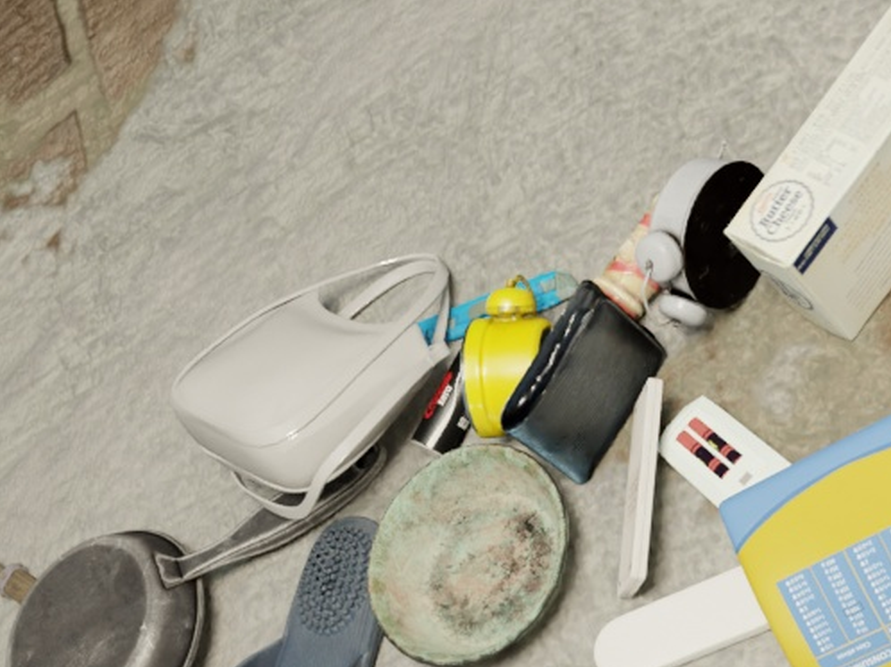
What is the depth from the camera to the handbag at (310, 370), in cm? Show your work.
Edge pixels: (436, 255), (231, 472)
Real size parallel to the image plane ≈ 21.8 cm
Size in pixels = √((436 - 231)² + (472 - 255)²) = 299 px
Focal length ≈ 1640 px
Depth = focal length · real size / size in pixels = 1640 · 21.8 / 299 = 119.6 cm
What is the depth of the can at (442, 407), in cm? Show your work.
Edge pixels: (461, 361), (413, 441)
Real size parallel to the image plane ≈ 6.7 cm
Size in pixels = √((461 - 413)² + (441 - 361)²) = 93 px
Depth = focal length · real size / size in pixels = 1640 · 6.7 / 93 = 118.2 cm
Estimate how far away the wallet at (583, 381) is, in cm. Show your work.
Edge pixels: (627, 313), (536, 455)
Real size parallel to the image plane ≈ 11.1 cm
Size in pixels = √((627 - 536)² + (455 - 313)²) = 169 px
Depth = focal length · real size / size in pixels = 1640 · 11.1 / 169 = 107.7 cm
